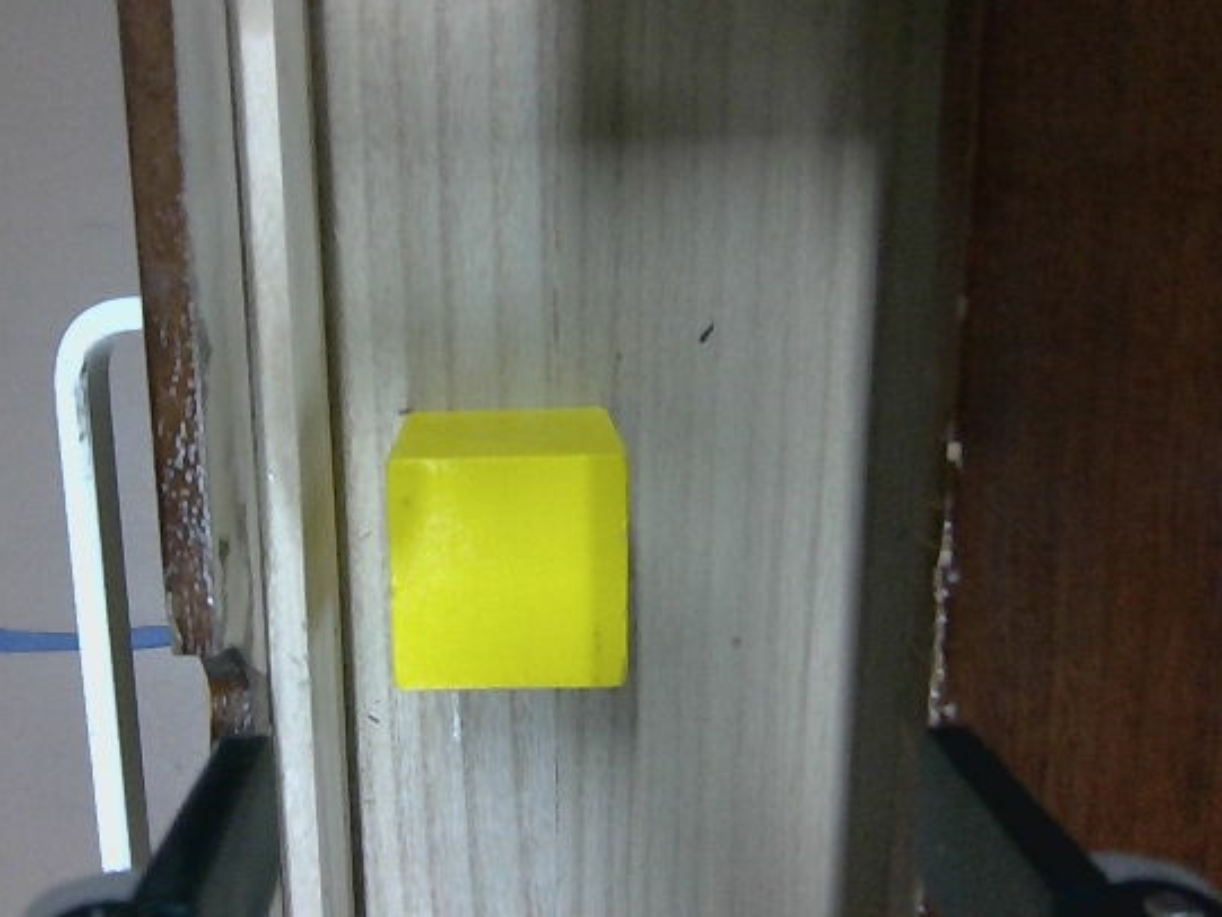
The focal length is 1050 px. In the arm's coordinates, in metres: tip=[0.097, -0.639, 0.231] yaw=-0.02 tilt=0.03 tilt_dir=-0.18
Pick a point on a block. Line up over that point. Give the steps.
Block: pixel (507, 500)
Spot straight below the gripper: (558, 621)
Offset right in the picture ~ -0.011 m
Offset up in the picture ~ 0.026 m
Picture right, in the arm's axes = (cos(yaw), sin(yaw)) = (cos(-0.02), sin(-0.02)) = (1.000, -0.020)
Picture up, in the arm's axes = (-sin(yaw), cos(yaw)) = (0.020, 1.000)
Move = offset right * picture right + offset up * picture up = -0.011 * (1.000, -0.020) + 0.026 * (0.020, 1.000) = (-0.010, 0.026) m
Target = tip + move = (0.097, -0.639) + (-0.010, 0.026) = (0.087, -0.613) m
Distance to move = sqrt((-0.010)**2 + 0.026**2) = 0.028 m
Lined up already (within 0.02 m)? 0.028 >= 0.02, so no
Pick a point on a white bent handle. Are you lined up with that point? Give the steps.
White bent handle: pixel (80, 373)
Spot straight below the gripper: (558, 621)
Offset right in the picture ~ -0.101 m
Offset up in the picture ~ 0.052 m
Picture right, in the arm's axes = (cos(yaw), sin(yaw)) = (cos(-0.02), sin(-0.02)) = (1.000, -0.020)
Picture up, in the arm's axes = (-sin(yaw), cos(yaw)) = (0.020, 1.000)
Move = offset right * picture right + offset up * picture up = -0.101 * (1.000, -0.020) + 0.052 * (0.020, 1.000) = (-0.100, 0.054) m
Target = tip + move = (0.097, -0.639) + (-0.100, 0.054) = (-0.003, -0.585) m
Distance to move = sqrt((-0.100)**2 + 0.054**2) = 0.114 m
Lined up (within 0.02 m)? 0.114 >= 0.02, so no
